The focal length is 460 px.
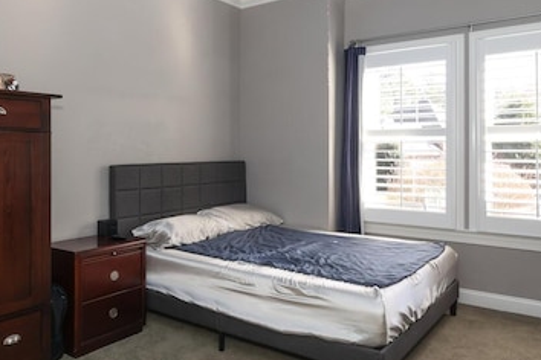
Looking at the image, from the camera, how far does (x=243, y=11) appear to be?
4.97 metres

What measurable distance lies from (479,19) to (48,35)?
3486 mm

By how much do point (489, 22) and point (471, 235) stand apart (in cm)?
184

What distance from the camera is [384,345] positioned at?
2.52 m

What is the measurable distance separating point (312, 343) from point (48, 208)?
170 centimetres

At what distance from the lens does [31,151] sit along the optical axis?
2.59 m

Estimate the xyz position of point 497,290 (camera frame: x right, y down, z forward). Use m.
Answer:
(1.91, 0.92, 4.05)

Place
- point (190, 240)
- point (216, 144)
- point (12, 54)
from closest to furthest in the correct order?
point (12, 54) < point (190, 240) < point (216, 144)

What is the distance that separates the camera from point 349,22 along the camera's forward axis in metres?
4.64

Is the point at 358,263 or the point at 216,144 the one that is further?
the point at 216,144

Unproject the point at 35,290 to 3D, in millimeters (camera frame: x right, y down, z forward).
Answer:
(-1334, 624, 2650)

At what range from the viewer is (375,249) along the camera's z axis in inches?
140

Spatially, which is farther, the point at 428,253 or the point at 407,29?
the point at 407,29

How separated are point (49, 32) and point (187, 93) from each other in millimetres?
1438

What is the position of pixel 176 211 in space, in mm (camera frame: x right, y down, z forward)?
(-850, 275, 4185)

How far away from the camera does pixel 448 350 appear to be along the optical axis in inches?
127

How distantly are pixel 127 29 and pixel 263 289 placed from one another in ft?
7.99

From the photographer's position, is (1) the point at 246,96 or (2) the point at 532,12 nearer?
(2) the point at 532,12

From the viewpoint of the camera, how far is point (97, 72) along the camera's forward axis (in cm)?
359

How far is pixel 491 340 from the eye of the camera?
3.39 m

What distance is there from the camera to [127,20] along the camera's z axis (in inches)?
150

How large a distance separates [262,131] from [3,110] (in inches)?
110

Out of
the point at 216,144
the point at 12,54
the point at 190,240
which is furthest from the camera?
the point at 216,144
